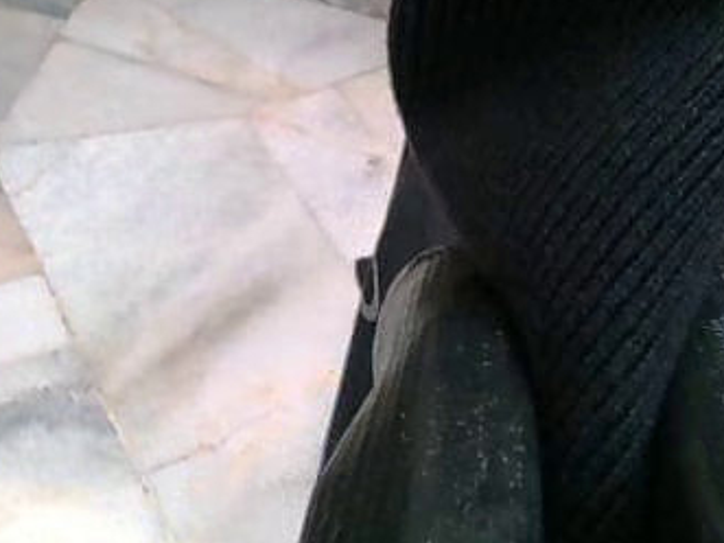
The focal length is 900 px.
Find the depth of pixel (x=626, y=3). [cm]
It's roughly 6.6 cm from the lens.

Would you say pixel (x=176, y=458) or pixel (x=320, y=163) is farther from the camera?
That would be pixel (x=320, y=163).

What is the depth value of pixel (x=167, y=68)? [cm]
Around 133.9 cm.

